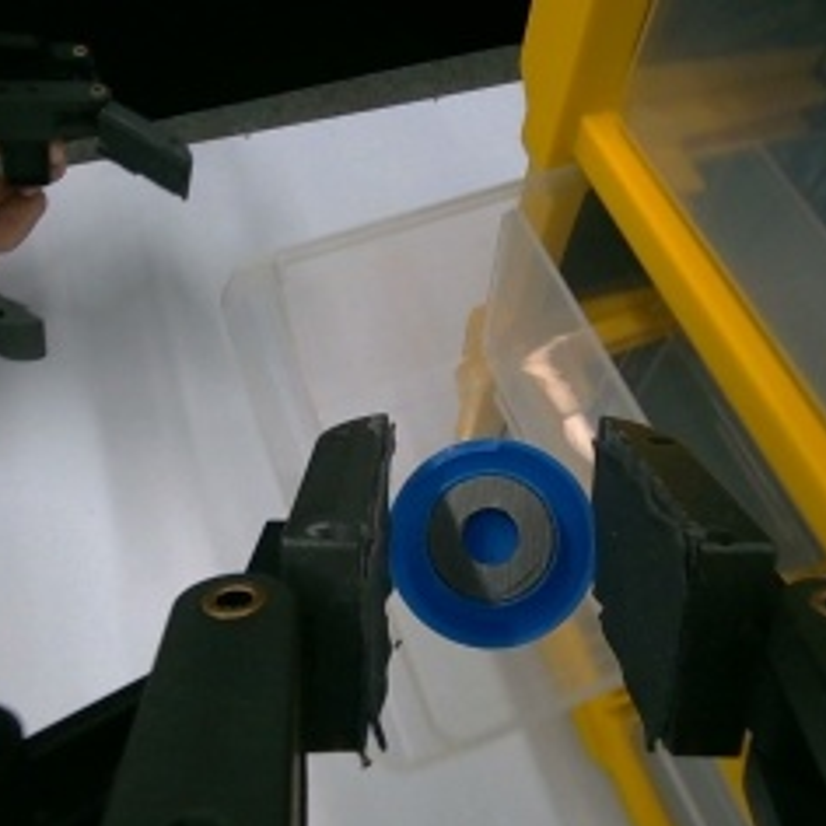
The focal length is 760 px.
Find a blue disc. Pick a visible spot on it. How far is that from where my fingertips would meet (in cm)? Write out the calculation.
Where the fingertips would meet: at (475, 464), depth ~ 11.2 cm
Blue disc: at (481, 621), depth ~ 8.6 cm
Forward = object depth - fingertip depth = 8.6 - 11.2 = -2.6 cm
Right of the fingertips ~ -0.1 cm
Down from the fingertips ~ 1.6 cm
Straight-line distance = sqrt(forward**2 + right**2 + down**2) = sqrt((-2.6)**2 + (-0.1)**2 + 1.6**2) = 3.1 cm
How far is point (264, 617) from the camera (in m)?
0.07
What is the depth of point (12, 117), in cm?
28.4
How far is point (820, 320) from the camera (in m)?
0.14
